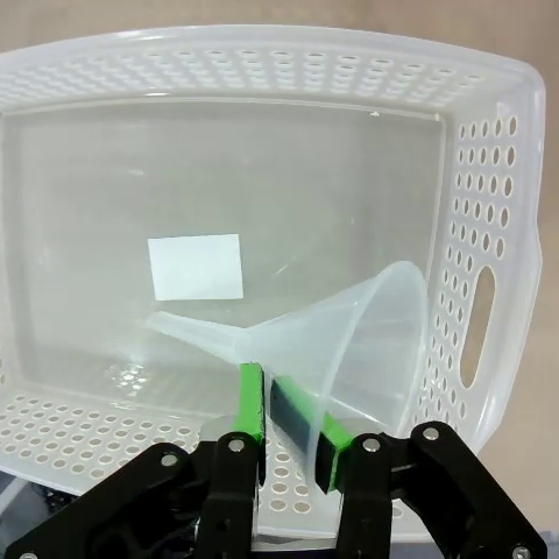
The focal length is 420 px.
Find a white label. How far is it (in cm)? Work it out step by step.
Pixel: (191, 267)
Edges: (151, 270), (240, 266)
Apparent size = sqrt((240 - 151)**2 + (270 - 266)**2) = 89 px
Physical size ~ 5.0 cm
Distance = focal length * physical size / apparent size = 420 * 5.0 / 89 = 23.6 cm
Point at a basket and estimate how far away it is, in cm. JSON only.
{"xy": [344, 154], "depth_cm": 20.3}
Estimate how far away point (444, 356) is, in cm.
19.5
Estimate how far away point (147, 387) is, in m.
0.252
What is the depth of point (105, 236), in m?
0.229
